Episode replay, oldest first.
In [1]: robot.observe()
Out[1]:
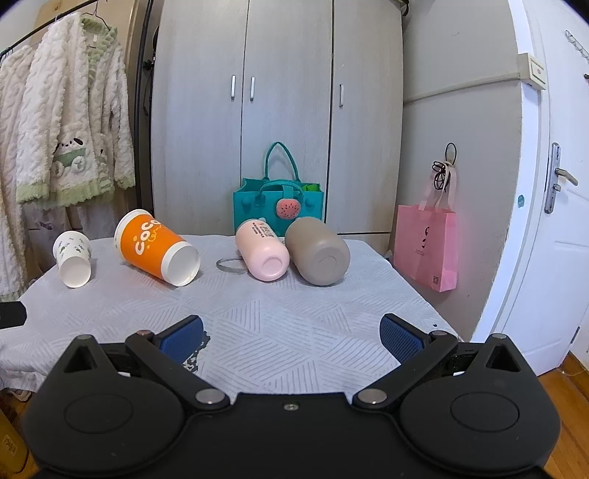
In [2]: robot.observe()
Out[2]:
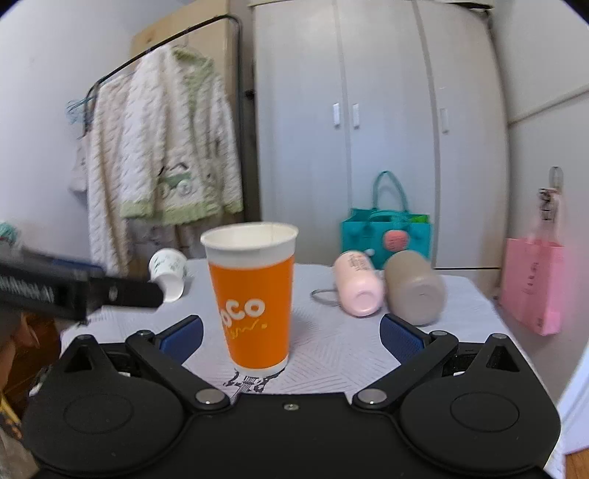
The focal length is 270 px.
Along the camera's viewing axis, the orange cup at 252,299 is 21.2 centimetres out.
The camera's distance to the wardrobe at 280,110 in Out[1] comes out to 93.7 centimetres.
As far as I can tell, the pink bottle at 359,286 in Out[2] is 33.7 centimetres from the camera.
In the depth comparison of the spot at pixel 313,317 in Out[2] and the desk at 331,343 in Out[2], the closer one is the desk at 331,343 in Out[2].
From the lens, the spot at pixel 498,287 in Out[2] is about 94.2 centimetres away.
